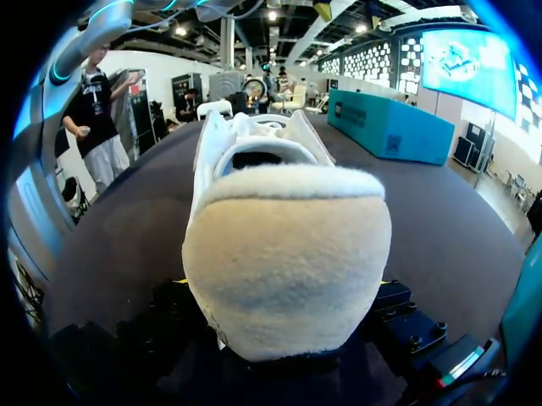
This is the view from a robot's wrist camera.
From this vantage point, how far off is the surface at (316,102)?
443.7 centimeters.
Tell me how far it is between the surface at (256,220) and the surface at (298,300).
approx 2.6 centimeters
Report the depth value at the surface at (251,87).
About 257.3 centimeters.
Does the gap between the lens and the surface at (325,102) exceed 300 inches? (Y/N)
N
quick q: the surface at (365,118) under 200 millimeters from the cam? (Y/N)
N
